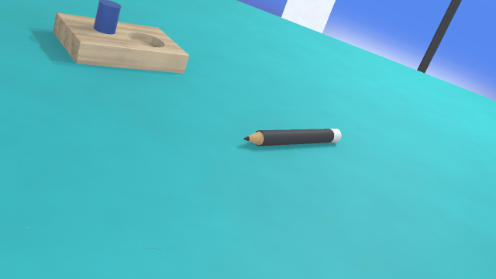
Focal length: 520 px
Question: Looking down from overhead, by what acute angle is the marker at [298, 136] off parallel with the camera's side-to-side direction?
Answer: Around 37°

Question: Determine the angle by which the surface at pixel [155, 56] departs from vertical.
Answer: Around 0°

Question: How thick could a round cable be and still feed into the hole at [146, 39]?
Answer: Around 31 millimetres

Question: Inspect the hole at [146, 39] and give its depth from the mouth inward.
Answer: Around 6 millimetres

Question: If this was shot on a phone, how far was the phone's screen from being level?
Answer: Around 66°

